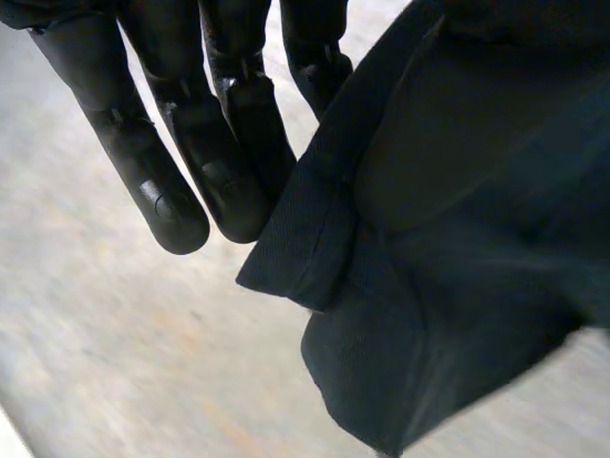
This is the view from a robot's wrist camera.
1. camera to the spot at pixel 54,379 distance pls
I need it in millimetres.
About 635 mm.
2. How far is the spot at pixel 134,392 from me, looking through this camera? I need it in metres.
About 0.594 m.
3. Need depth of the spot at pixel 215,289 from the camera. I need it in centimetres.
About 62.3 cm.
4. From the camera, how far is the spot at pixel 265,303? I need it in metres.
About 0.594 m.
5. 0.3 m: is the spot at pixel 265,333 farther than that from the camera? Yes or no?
Yes.
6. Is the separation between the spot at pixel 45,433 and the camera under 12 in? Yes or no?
No.
